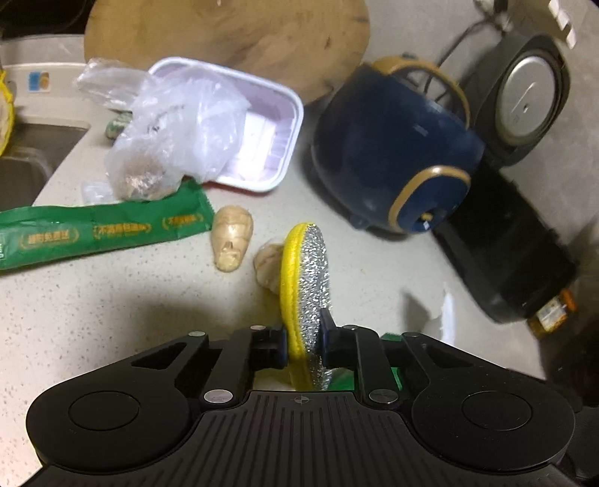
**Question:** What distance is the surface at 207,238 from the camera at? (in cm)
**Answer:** It's 23.7 cm away.

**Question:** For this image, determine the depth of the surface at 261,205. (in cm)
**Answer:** Looks like 30.4 cm.

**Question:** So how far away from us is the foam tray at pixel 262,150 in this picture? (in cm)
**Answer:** About 30.4 cm from the camera.

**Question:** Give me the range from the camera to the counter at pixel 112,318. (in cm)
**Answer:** Approximately 15.1 cm.

